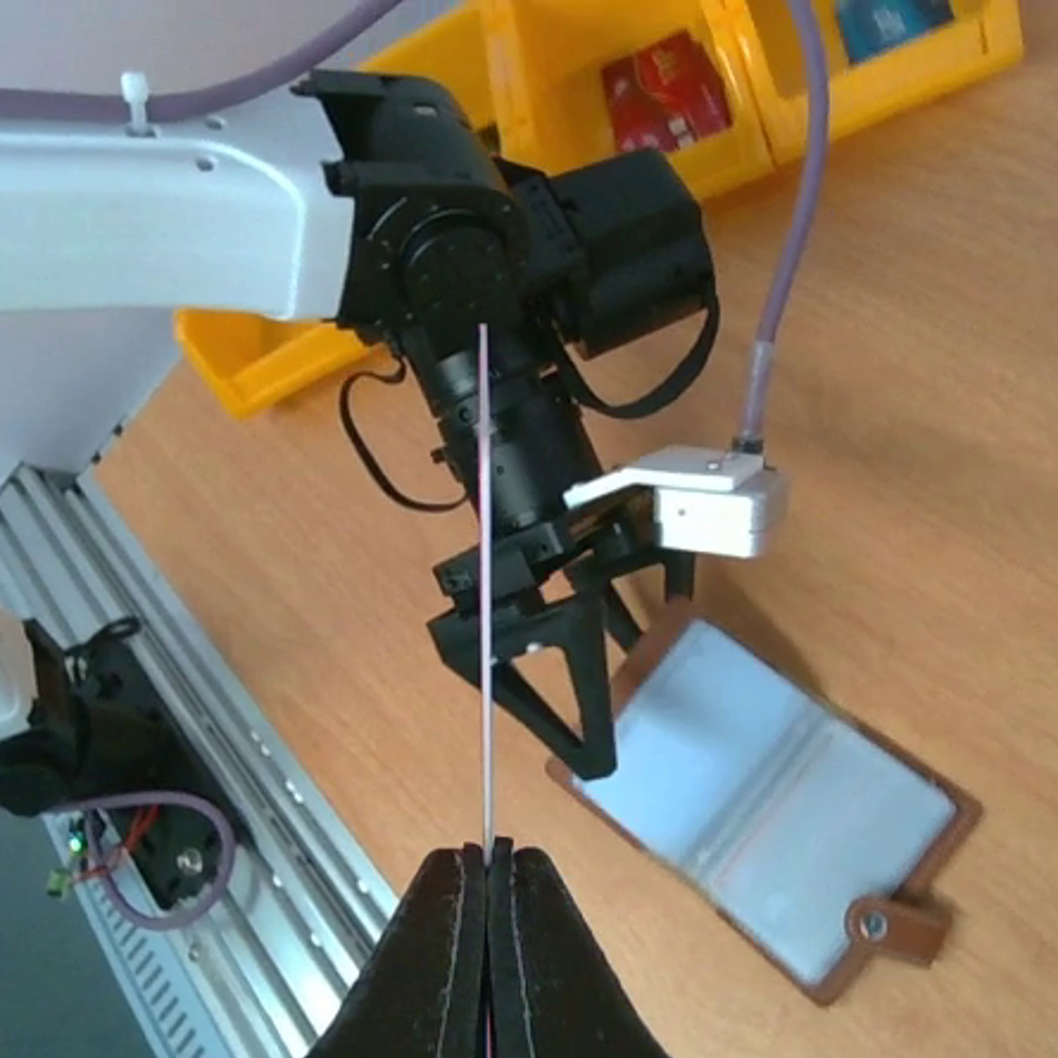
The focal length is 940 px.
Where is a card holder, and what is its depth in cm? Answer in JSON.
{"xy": [816, 833], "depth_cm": 39.0}
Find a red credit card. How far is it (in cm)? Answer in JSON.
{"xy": [664, 93], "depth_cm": 56.4}
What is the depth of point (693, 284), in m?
0.36
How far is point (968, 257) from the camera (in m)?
0.45
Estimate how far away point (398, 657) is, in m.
0.54
